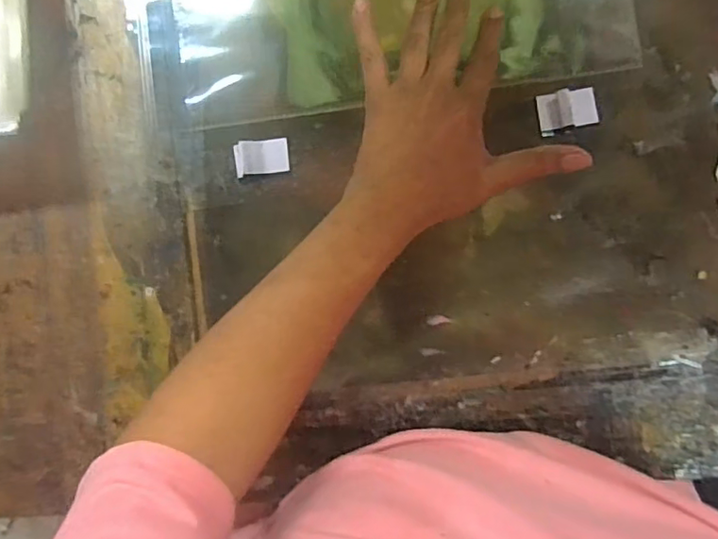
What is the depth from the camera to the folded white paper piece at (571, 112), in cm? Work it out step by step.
Edges: (537, 118), (597, 103)
Real size across the line of sight ≈ 4.5 cm
Size in the image = √((597 - 537)² + (118 - 103)²) = 62 px
Focal length ≈ 560 px
Depth = focal length · real size / size in the image = 560 · 4.5 / 62 = 40.6 cm
